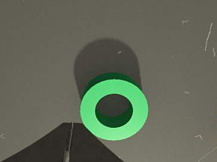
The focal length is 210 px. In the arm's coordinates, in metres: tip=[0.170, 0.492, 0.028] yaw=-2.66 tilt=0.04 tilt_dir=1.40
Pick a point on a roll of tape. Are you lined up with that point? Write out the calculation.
Roll of tape: pixel (120, 122)
Spot straight below the gripper: (80, 85)
Error right in the image ~ 0.038 m
Error up in the image ~ -0.029 m
Image right, in the arm's axes = (cos(yaw), sin(yaw)) = (cos(-2.66), sin(-2.66)) = (-0.886, -0.463)
Image up, in the arm's axes = (-sin(yaw), cos(yaw)) = (0.463, -0.886)
Move = error right * image right + error up * image up = 0.038 * (-0.886, -0.463) + (-0.029) * (0.463, -0.886) = (-0.047, 0.008) m
New position = tip + move = (0.170, 0.492) + (-0.047, 0.008) = (0.123, 0.500) m
Distance to move = sqrt((-0.047)**2 + 0.008**2) = 0.048 m
Lined up (within 0.02 m)? 0.048 >= 0.02, so no
